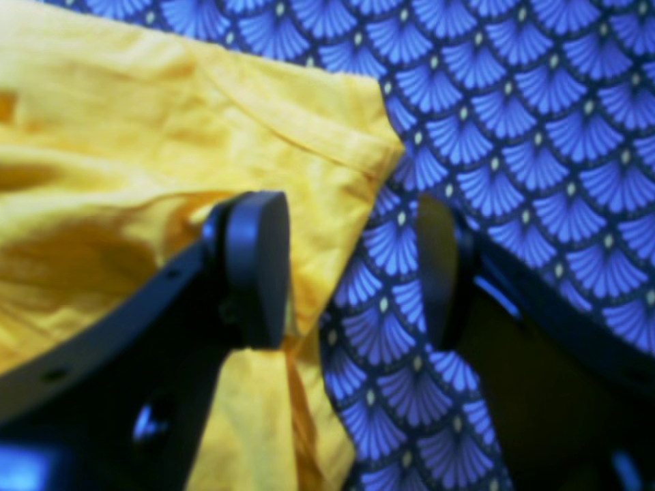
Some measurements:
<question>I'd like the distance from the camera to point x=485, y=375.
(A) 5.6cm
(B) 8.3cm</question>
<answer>(B)</answer>
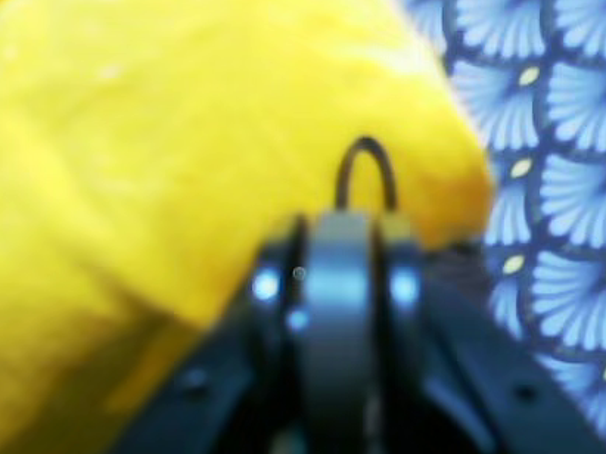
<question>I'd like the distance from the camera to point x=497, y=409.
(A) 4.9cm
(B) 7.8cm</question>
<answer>(B)</answer>
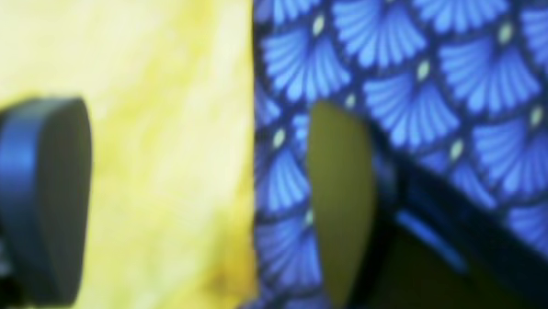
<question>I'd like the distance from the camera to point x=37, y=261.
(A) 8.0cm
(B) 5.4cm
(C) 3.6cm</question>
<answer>(A)</answer>
